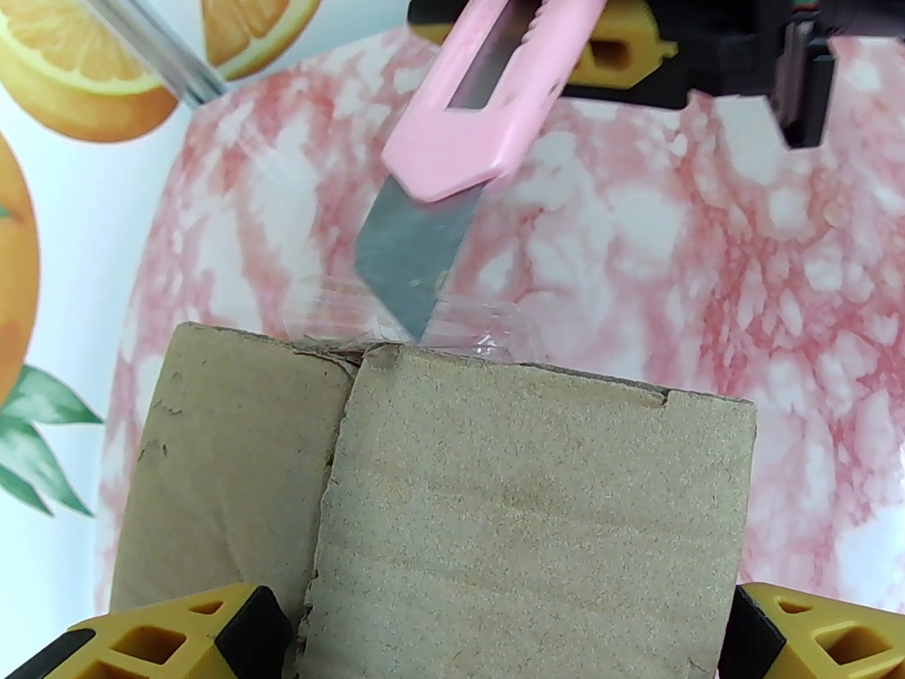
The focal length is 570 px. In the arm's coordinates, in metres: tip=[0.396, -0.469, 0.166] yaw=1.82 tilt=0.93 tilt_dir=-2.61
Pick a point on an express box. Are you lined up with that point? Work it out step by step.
Express box: at (520, 539)
Spot straight below the gripper: (467, 604)
Offset right in the picture ≈ 0.013 m
Offset up in the picture ≈ 0.010 m
Picture right, in the arm's axes = (cos(yaw), sin(yaw)) = (cos(1.82), sin(1.82)) = (-0.247, 0.969)
Picture up, in the arm's axes = (-sin(yaw), cos(yaw)) = (-0.969, -0.247)
Move = offset right * picture right + offset up * picture up = 0.013 * (-0.247, 0.969) + 0.010 * (-0.969, -0.247) = (-0.013, 0.010) m
Target = tip + move = (0.396, -0.469) + (-0.013, 0.010) = (0.383, -0.459) m
Distance to move = sqrt((-0.013)^2 + 0.010^2) = 0.016 m
Lined up (within 0.02 m)? 0.016 < 0.02, so yes
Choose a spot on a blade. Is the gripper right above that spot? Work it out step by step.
Blade: at (406, 265)
Spot straight below the gripper: (467, 604)
Offset right in the picture ≈ 0.002 m
Offset up in the picture ≈ 0.049 m
Picture right, in the arm's axes = (cos(yaw), sin(yaw)) = (cos(1.82), sin(1.82)) = (-0.247, 0.969)
Picture up, in the arm's axes = (-sin(yaw), cos(yaw)) = (-0.969, -0.247)
Move = offset right * picture right + offset up * picture up = 0.002 * (-0.247, 0.969) + 0.049 * (-0.969, -0.247) = (-0.048, -0.010) m
Target = tip + move = (0.396, -0.469) + (-0.048, -0.010) = (0.348, -0.479) m
Distance to move = sqrt((-0.048)^2 + (-0.010)^2) = 0.049 m
Lined up (within 0.02 m)? 0.049 >= 0.02, so no
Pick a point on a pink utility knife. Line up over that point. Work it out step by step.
Pink utility knife: at (488, 97)
Spot straight below the gripper: (467, 604)
Offset right in the picture ≈ 0.016 m
Offset up in the picture ≈ 0.079 m
Picture right, in the arm's axes = (cos(yaw), sin(yaw)) = (cos(1.82), sin(1.82)) = (-0.247, 0.969)
Picture up, in the arm's axes = (-sin(yaw), cos(yaw)) = (-0.969, -0.247)
Move = offset right * picture right + offset up * picture up = 0.016 * (-0.247, 0.969) + 0.079 * (-0.969, -0.247) = (-0.081, -0.004) m
Target = tip + move = (0.396, -0.469) + (-0.081, -0.004) = (0.315, -0.473) m
Distance to move = sqrt((-0.081)^2 + (-0.004)^2) = 0.081 m
Already lined up (within 0.02 m)? 0.081 >= 0.02, so no
